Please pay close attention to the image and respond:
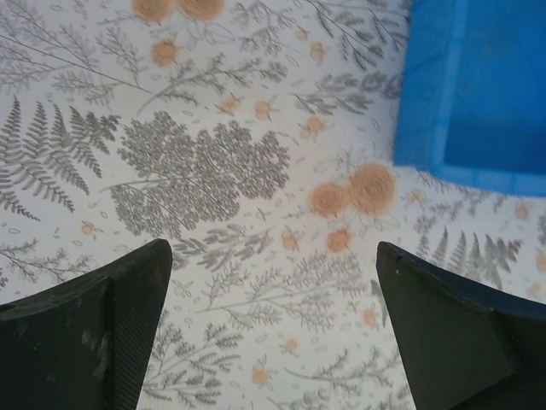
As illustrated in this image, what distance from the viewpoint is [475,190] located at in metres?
0.315

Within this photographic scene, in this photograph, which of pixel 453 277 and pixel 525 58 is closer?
pixel 453 277

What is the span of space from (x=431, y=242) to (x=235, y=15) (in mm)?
269

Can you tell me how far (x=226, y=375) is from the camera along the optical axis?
0.311 m

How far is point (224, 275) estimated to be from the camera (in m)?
0.301

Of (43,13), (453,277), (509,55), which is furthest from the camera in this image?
(509,55)

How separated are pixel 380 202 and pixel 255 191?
0.380 feet

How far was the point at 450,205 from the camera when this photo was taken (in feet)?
1.030

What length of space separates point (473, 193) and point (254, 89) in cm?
22.7

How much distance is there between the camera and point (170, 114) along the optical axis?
0.924ft

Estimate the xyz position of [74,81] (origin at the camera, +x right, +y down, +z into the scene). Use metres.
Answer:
(-0.160, -0.102, 0.272)

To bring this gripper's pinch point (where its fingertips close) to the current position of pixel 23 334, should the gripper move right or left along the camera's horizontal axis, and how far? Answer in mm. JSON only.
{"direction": "left", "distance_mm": 44}

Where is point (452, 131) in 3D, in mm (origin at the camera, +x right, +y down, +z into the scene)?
(167, -67, 301)

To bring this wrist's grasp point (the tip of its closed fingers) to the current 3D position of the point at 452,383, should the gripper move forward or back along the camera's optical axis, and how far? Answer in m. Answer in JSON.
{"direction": "back", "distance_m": 0.059}

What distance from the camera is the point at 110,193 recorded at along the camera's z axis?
284 millimetres

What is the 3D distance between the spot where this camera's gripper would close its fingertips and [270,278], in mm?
163

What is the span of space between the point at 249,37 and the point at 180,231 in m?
0.177

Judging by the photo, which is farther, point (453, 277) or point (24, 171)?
point (24, 171)

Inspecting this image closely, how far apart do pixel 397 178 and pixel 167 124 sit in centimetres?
21.0

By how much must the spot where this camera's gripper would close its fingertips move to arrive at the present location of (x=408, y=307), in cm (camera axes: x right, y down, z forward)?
(4.8, 1.7, -3.2)

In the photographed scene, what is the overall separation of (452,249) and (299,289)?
153 mm

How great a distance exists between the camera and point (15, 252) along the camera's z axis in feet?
0.923

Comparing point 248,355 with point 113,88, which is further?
point 248,355

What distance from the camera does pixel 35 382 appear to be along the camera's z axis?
0.063 meters

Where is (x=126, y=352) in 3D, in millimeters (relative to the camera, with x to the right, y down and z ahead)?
(-43, 44, 100)

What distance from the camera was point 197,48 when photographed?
0.913 feet

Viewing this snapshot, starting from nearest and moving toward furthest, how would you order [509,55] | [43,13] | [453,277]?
1. [453,277]
2. [43,13]
3. [509,55]
